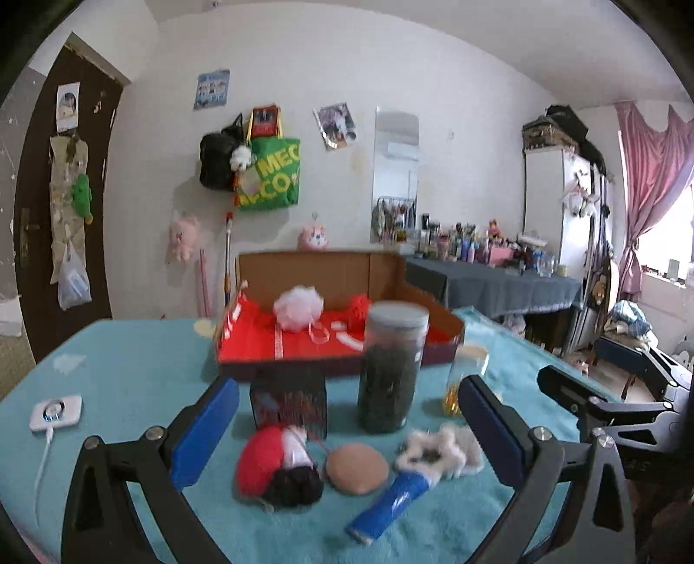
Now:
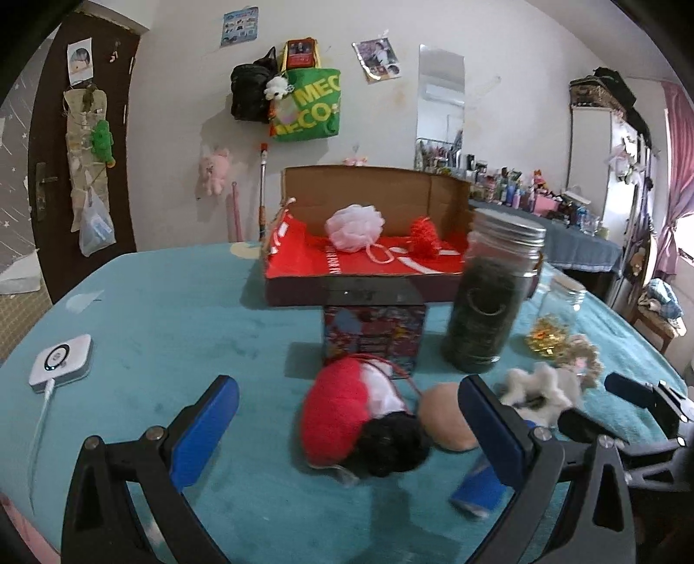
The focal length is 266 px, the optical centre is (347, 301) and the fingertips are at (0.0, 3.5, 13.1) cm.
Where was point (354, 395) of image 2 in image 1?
[271, 451]
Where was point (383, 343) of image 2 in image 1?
[297, 416]
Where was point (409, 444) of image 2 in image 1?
[303, 485]
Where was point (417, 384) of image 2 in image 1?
[328, 444]
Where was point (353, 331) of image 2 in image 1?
[272, 407]
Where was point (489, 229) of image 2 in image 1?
[379, 324]
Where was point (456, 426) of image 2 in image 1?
[354, 476]
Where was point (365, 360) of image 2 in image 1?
[284, 428]
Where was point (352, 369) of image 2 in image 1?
[274, 434]
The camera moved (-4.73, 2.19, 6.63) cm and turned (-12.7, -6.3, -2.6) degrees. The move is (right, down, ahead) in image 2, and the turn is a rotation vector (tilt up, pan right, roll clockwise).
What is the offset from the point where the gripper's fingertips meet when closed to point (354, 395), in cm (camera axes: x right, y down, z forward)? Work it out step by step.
Same point in image 1: (271, 451)
Lens distortion: too large to triangulate
Depth ≈ 14.0 cm
Right of the camera ≈ 0.4 cm
Down from the camera ≈ 5.2 cm
Offset = (right, down, depth) - fingertips = (0.4, 5.2, 14.0) - (0.0, 3.5, 13.1) = (0.4, 1.7, 0.9) cm
Is that point where the fingertips would close? no
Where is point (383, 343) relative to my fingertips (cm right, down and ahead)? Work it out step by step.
Same point in image 1: (297, 416)
Lens distortion: too large to triangulate
Depth ≈ 17.8 cm
Right of the camera = (x - centre x) × depth / focal length = (383 - 347) × 17.8 / 266 = 2.4 cm
Down from the camera = (y - centre y) × depth / focal length = (343 - 301) × 17.8 / 266 = 2.8 cm
Offset = (right, down, depth) - fingertips = (2.4, 2.8, 17.8) - (0.0, 3.5, 13.1) = (2.4, -0.7, 4.7) cm
Is that point where the fingertips would close? no
